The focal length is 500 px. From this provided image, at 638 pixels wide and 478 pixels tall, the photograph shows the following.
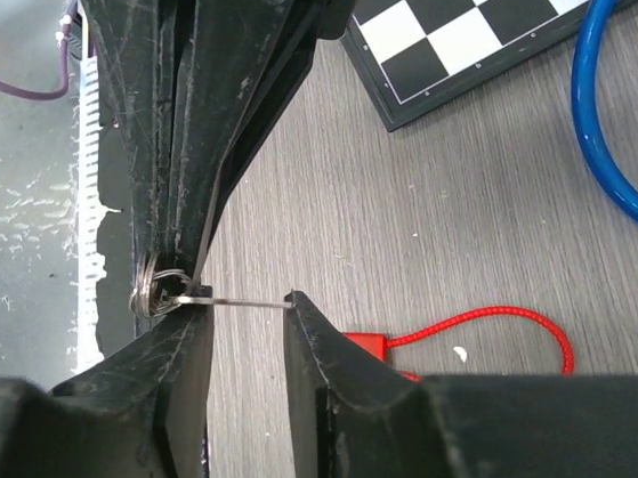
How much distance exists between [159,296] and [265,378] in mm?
269

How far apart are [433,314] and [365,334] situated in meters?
0.046

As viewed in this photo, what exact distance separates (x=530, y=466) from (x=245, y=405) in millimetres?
359

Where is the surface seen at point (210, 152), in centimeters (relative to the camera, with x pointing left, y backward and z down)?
(2.2, -9.8, -1.8)

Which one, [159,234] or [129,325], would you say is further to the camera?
[129,325]

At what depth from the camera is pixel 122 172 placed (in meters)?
0.439

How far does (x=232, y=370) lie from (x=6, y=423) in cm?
35.9

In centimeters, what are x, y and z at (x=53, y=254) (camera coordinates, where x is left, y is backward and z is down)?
(25.8, -44.9, 1.5)

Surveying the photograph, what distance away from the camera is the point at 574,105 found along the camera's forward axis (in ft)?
1.035

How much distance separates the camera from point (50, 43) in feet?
1.654

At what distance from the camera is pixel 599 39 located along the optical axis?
311 millimetres

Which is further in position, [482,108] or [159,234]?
[482,108]

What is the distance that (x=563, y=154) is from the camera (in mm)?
332

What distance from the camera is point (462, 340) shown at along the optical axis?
33.0 cm

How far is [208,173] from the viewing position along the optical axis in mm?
101

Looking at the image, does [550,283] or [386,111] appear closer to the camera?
[550,283]

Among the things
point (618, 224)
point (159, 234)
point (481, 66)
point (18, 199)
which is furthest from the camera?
point (18, 199)

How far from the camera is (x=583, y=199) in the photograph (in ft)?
1.064

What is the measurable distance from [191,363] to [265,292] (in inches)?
11.14

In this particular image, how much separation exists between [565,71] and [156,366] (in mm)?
344

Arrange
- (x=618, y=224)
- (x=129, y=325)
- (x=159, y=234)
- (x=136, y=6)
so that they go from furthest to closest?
(x=129, y=325) > (x=618, y=224) > (x=159, y=234) > (x=136, y=6)

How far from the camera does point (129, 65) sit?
0.089 m

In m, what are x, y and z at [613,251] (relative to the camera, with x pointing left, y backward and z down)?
(-0.172, -0.314, 0.008)
